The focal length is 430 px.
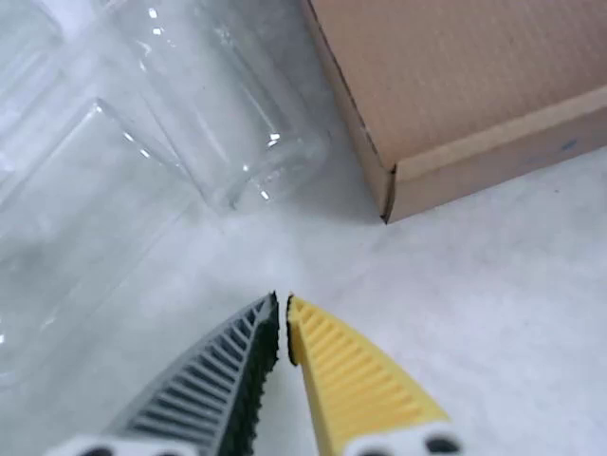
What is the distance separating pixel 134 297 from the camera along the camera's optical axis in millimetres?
175

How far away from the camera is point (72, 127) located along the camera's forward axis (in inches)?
7.24

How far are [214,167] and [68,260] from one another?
0.075 meters

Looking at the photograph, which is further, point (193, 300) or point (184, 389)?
point (193, 300)

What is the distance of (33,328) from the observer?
0.173 meters

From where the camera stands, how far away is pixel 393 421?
0.085 m

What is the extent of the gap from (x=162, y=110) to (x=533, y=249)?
0.155 meters

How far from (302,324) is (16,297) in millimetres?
130

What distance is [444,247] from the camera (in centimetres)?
16.6

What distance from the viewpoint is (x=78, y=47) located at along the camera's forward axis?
7.35 inches

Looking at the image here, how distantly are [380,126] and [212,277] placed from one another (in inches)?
3.49

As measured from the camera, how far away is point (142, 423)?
3.25 inches

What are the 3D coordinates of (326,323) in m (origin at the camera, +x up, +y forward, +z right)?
(-0.026, 0.121, 0.006)

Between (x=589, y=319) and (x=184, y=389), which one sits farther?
(x=589, y=319)

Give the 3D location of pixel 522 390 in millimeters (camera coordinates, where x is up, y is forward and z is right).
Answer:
(-57, 153, 77)

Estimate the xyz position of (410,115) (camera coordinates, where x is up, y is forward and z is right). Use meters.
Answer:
(0.043, 0.161, 0.040)

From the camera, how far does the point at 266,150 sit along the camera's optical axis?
16.8 cm

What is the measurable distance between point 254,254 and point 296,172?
3.7cm

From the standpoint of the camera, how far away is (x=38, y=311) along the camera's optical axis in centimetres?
17.4

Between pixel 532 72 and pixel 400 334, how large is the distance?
0.355 feet

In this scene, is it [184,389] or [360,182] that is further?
[360,182]
